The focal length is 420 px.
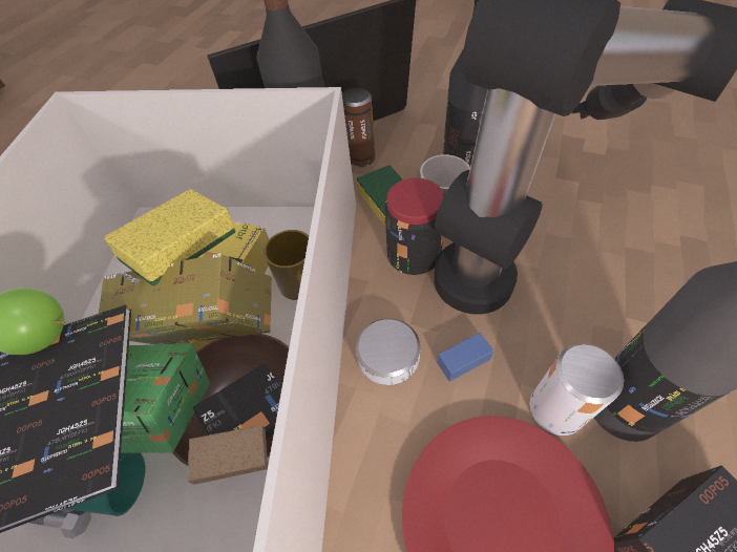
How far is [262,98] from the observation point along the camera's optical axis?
1.929 feet

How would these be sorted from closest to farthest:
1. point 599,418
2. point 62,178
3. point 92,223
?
point 599,418
point 62,178
point 92,223

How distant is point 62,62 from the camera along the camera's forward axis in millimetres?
1122

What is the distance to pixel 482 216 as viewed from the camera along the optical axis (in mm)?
485

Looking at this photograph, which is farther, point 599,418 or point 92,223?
point 92,223

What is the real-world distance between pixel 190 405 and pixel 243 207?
0.40 meters

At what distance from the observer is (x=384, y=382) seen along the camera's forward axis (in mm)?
543

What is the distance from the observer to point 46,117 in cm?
58.7

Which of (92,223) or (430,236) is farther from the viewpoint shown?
(92,223)

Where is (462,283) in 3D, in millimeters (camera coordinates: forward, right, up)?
(596, 135, -11)

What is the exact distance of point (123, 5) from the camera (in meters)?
1.31

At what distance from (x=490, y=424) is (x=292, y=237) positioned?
36.9 centimetres

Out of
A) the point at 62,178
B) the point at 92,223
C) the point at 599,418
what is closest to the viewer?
the point at 599,418

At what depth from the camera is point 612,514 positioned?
1.470ft

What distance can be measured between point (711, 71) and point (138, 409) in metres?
0.69

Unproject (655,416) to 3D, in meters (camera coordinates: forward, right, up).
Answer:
(0.422, 0.296, -0.144)

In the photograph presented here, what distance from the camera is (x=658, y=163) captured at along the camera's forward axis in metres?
0.76

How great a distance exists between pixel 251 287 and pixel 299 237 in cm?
15.0

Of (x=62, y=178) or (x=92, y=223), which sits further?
(x=92, y=223)

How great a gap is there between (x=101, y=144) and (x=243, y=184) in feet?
0.70

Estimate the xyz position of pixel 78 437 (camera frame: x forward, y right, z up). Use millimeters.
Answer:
(378, -252, -140)

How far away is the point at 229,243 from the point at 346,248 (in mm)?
171

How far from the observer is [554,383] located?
0.43 metres
